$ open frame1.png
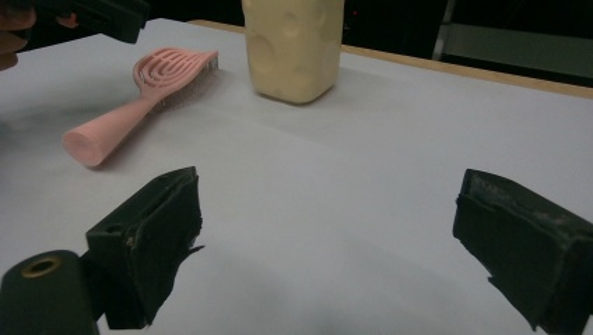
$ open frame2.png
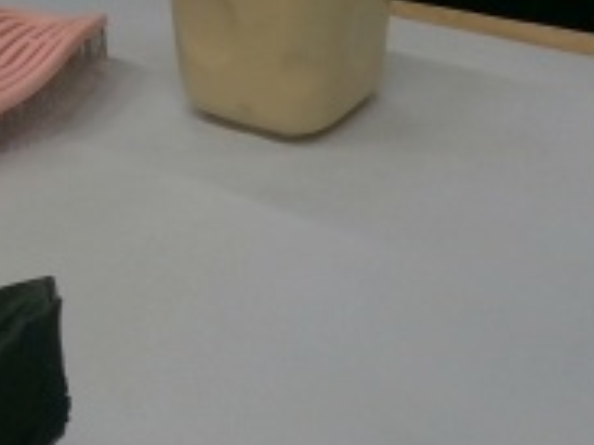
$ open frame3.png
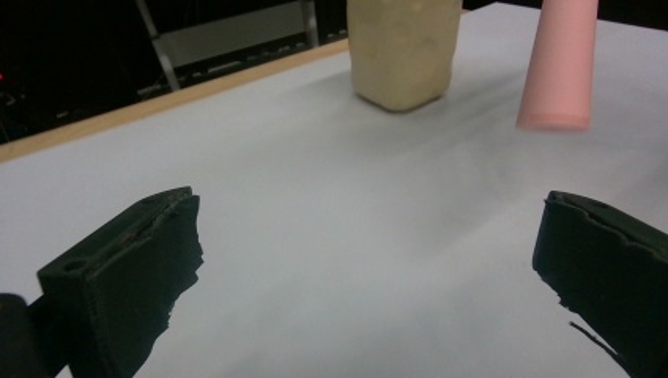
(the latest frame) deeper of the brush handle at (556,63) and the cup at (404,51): cup
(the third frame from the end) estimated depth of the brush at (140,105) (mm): 277
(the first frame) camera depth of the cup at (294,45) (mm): 278
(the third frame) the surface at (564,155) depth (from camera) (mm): 268
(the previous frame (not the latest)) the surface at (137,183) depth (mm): 299
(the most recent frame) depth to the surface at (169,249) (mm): 75
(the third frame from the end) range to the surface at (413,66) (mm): 417
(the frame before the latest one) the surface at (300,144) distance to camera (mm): 328
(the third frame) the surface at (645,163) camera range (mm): 253
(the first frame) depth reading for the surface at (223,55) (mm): 453
